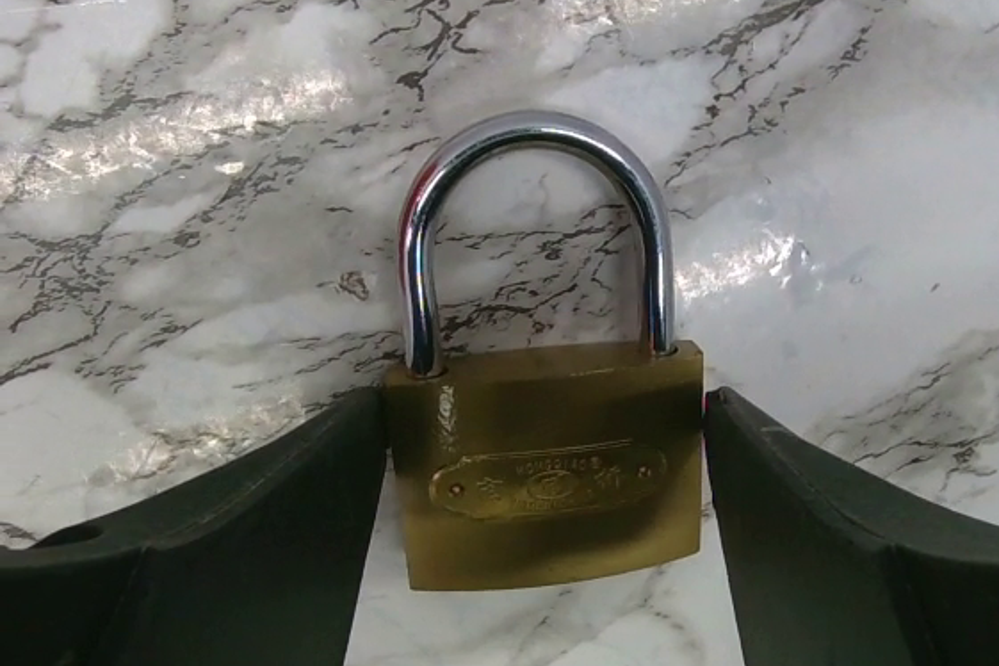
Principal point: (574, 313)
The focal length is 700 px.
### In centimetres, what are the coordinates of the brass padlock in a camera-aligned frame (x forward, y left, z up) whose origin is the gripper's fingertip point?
(-0.5, -0.1, -1.2)

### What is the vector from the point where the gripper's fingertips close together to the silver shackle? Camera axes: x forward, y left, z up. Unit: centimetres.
(-1.1, 0.6, 5.5)

